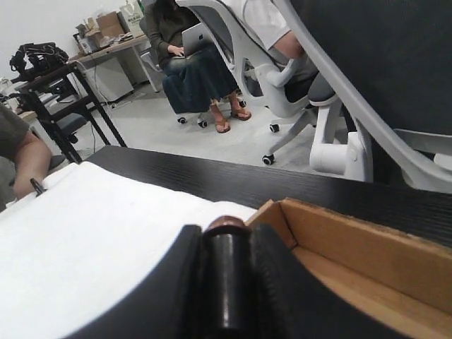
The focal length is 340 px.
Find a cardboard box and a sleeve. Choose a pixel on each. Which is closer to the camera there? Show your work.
Cardboard box: pixel (109, 24), depth ≈ 498.2 cm
Sleeve: pixel (159, 44), depth ≈ 293.4 cm
Comparison: 293.4 < 498.2
Closer to the camera: sleeve
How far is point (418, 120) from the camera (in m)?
0.507
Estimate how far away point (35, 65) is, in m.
1.883
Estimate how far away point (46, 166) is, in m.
0.907
